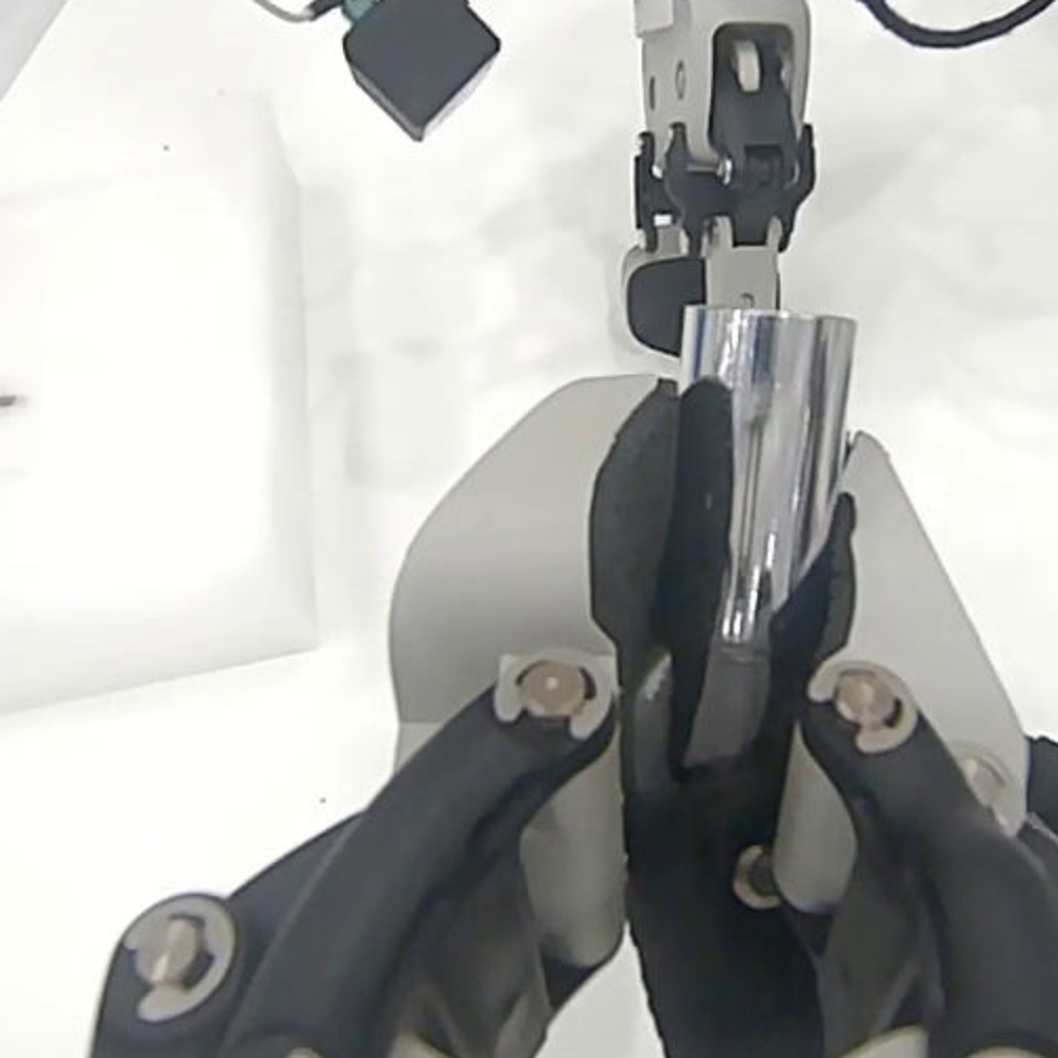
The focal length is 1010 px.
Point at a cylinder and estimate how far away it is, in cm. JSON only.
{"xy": [783, 369], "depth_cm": 10.7}
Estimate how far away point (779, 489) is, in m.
0.107
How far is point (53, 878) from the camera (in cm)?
27.3
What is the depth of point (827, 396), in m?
0.109
